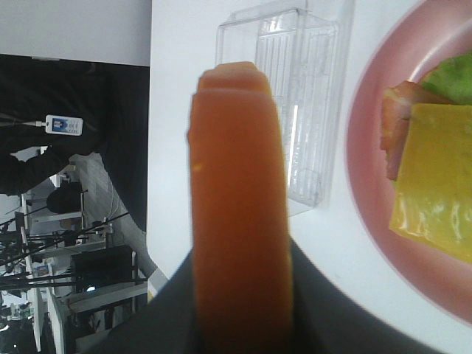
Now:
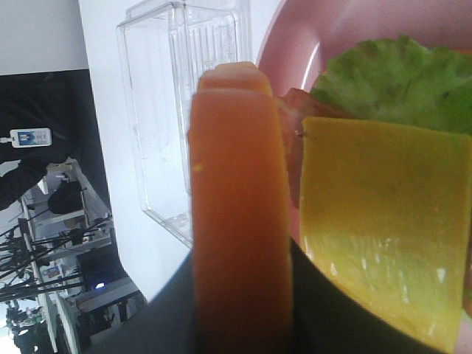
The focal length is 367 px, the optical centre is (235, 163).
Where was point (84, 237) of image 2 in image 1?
[77, 240]
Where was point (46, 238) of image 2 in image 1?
[40, 235]
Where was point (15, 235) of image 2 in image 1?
[9, 229]
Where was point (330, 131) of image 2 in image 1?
[436, 115]
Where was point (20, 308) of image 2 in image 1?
[4, 303]
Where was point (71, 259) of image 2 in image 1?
[63, 260]
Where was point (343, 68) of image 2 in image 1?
[453, 68]
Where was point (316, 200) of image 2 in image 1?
[416, 169]
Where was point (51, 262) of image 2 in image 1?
[43, 259]
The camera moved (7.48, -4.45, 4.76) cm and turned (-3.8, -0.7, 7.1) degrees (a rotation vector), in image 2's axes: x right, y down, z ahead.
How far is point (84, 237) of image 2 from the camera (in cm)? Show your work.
Match in image 1: (77, 240)
Lens distortion: small
Without the rotation = (77, 240) rotated by (3.8, 0.7, -7.1) degrees = (93, 233)
Shift in x = 93 - 84 = 9 px, too small to triangulate
Estimated depth ≈ 348.0 cm
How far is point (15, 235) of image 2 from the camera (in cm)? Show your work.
Match in image 1: (9, 229)
Lens distortion: small
Without the rotation = (9, 229) rotated by (3.8, 0.7, -7.1) degrees = (26, 230)
Shift in x = 26 - 15 = 11 px
Pixels from centre = 26 - 235 = -209 px
Depth = (focal length * move right - pixels from centre * move ahead) / shift = (367 * 7.48 - (-209) * 4.76) / 11 = (2745.16 - (-994.84)) / 11 = 3740 / 11 = 340.0 cm
